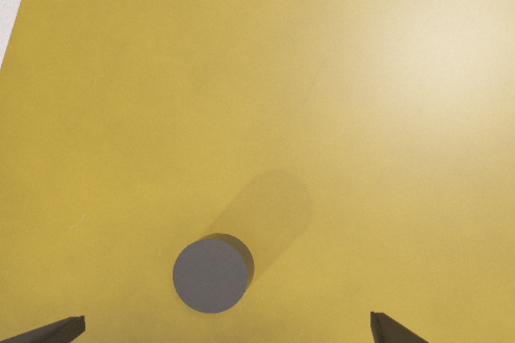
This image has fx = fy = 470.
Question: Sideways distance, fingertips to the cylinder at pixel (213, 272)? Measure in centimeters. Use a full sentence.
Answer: In the left-right direction, the cylinder at pixel (213, 272) is displaced from the claw by 3.5 cm left.

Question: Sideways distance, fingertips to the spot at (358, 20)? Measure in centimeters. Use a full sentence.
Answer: In the left-right direction, the spot at (358, 20) is displaced from the claw by 5.5 cm right.

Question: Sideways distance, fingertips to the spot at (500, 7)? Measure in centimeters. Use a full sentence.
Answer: In the left-right direction, the spot at (500, 7) is displaced from the claw by 14.4 cm right.

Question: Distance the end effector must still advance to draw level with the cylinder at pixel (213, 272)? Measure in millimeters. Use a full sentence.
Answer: Only counting the approach direction, the cylinder at pixel (213, 272) is forward of the fingertip plane by 124 mm.

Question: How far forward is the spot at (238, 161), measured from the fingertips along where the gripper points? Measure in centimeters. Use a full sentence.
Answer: Looking down the gripper's axis, the fingertips are behind the spot at (238, 161) by 14.8 cm.

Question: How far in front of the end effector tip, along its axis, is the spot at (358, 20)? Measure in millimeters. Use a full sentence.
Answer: For the fingertips to be even with the spot at (358, 20), the arm must advance 149 mm.

